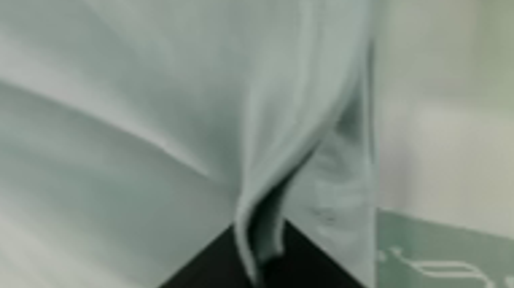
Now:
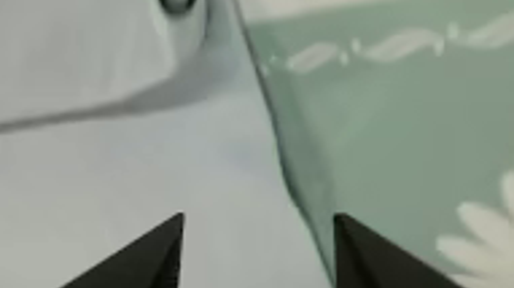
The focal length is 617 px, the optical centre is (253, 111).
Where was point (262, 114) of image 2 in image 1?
hidden
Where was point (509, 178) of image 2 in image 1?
out of view
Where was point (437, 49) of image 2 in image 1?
out of view
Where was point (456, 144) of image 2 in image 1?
out of view
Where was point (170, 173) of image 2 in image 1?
hidden
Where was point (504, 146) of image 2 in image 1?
out of view
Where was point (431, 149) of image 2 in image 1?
out of view
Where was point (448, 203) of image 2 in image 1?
out of view
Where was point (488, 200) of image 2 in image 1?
out of view
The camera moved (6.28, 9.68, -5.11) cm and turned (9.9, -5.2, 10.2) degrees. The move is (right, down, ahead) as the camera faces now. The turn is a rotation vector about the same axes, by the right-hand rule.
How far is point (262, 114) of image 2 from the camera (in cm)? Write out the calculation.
In image 1: hidden, so can't triangulate
Depth: about 27.2 cm
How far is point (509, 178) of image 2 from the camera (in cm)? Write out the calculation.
In image 1: out of view, so can't triangulate
Depth: about 23.5 cm
